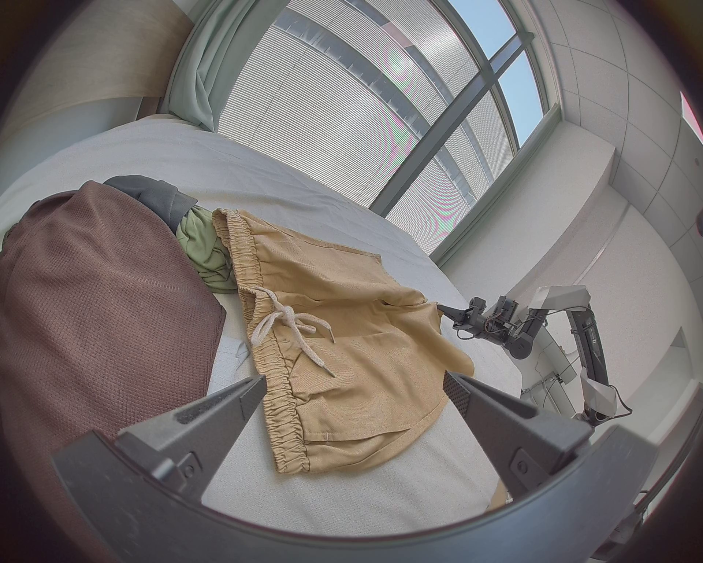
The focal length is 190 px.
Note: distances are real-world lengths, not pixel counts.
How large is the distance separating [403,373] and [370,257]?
0.368m

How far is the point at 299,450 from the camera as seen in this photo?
12.9 cm

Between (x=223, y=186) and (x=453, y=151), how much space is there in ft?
5.614

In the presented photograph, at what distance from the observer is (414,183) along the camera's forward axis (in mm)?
1390

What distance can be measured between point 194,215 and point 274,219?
0.205 metres

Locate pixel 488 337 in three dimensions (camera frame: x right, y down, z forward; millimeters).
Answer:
(358, 143, 417)

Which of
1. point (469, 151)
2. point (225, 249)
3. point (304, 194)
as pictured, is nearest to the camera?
point (225, 249)

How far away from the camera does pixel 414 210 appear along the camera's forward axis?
5.224ft

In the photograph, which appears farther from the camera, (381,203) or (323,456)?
(381,203)

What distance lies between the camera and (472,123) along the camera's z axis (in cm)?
112.1

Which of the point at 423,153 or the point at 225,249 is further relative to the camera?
the point at 423,153

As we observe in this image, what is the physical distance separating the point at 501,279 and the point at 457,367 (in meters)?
1.775

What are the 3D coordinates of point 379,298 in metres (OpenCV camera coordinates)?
(0.054, 0.032, 0.362)

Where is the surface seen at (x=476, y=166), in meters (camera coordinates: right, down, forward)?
(1.199, -1.104, 1.443)

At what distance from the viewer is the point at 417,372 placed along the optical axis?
1.002ft

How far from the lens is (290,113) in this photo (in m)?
0.801

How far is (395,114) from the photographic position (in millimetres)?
1014

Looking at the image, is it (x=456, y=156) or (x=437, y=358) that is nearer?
(x=437, y=358)

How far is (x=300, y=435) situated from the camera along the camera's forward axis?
13.8cm

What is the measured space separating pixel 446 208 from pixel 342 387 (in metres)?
1.971

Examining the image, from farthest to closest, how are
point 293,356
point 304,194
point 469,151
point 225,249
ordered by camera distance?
point 469,151 > point 304,194 > point 225,249 > point 293,356

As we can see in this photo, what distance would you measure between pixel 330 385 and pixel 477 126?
206.3cm

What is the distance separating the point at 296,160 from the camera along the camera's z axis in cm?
102.5
